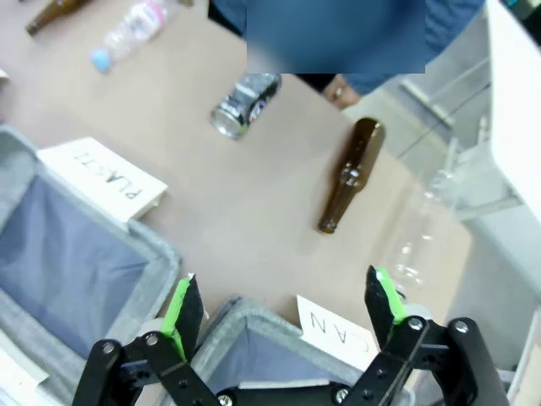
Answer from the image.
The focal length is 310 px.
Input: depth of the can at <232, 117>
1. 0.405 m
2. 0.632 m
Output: 1
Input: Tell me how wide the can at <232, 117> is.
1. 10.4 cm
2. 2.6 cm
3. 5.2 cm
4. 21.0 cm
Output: 3
